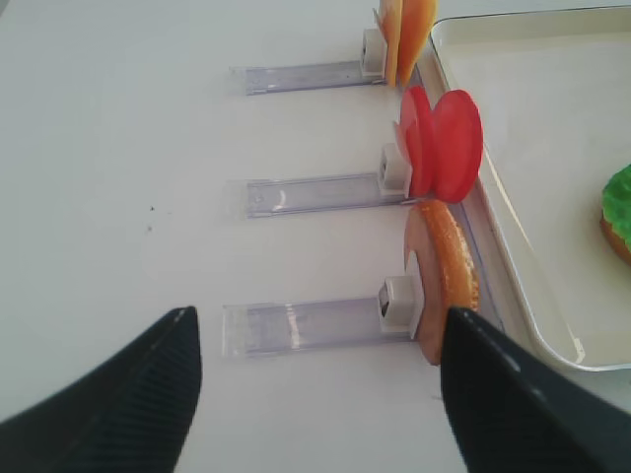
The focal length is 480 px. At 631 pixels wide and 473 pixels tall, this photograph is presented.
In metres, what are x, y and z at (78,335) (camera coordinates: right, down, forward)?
(-0.162, 0.082, 0.332)

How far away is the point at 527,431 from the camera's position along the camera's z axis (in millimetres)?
77

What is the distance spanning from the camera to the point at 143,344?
0.095 m

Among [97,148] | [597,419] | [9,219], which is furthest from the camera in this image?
[97,148]

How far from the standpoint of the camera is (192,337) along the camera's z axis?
4.52 inches

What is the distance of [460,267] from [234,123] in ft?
0.908

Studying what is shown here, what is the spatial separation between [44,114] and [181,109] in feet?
0.424

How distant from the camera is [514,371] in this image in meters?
0.086

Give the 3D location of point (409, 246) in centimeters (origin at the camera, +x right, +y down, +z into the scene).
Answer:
(5.9, 2.0, 30.7)

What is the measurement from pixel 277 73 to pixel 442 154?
22.1cm

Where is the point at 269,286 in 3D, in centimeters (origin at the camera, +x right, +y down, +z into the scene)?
(-3.4, 5.1, 34.9)

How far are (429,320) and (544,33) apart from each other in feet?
1.242

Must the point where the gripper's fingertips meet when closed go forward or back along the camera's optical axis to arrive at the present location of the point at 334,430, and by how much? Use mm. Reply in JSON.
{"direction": "forward", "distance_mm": 170}

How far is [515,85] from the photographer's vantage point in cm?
46.5

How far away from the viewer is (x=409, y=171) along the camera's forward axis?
1.176 feet

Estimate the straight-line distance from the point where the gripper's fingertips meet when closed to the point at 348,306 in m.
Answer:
0.219

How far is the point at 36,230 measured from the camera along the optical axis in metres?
0.384

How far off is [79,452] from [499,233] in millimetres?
332

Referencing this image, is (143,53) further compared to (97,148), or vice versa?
(143,53)

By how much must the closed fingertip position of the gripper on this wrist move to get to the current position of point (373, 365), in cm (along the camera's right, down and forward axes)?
(3.5, 6.9, 19.2)

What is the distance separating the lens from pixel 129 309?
34.1 centimetres

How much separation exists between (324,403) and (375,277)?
9.5 centimetres

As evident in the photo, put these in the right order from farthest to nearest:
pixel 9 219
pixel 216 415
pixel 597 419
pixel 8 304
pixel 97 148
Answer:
1. pixel 97 148
2. pixel 9 219
3. pixel 8 304
4. pixel 216 415
5. pixel 597 419

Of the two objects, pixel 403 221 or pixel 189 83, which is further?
pixel 189 83

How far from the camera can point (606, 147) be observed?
413mm

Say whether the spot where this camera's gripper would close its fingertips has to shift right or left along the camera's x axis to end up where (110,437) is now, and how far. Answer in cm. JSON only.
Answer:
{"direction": "left", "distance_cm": 3.2}

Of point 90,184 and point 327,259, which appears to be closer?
point 327,259
